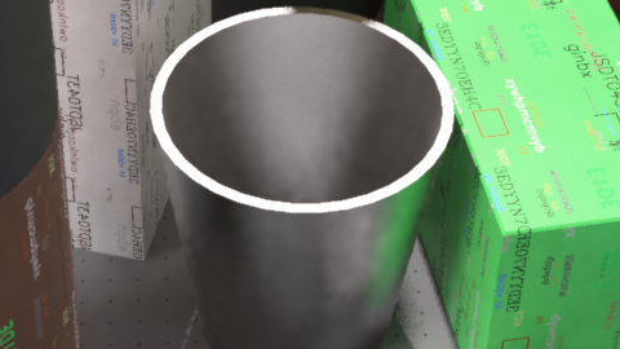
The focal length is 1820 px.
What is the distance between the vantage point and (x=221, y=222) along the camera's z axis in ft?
1.704

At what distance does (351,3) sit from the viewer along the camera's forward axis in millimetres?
690

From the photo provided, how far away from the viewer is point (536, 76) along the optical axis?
573 millimetres

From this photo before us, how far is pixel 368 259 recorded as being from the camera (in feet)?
1.745

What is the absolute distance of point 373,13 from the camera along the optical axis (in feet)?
2.324

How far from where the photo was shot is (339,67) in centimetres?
57.5

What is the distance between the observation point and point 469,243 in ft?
1.850

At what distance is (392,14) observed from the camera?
629 millimetres

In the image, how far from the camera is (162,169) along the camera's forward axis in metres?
0.618
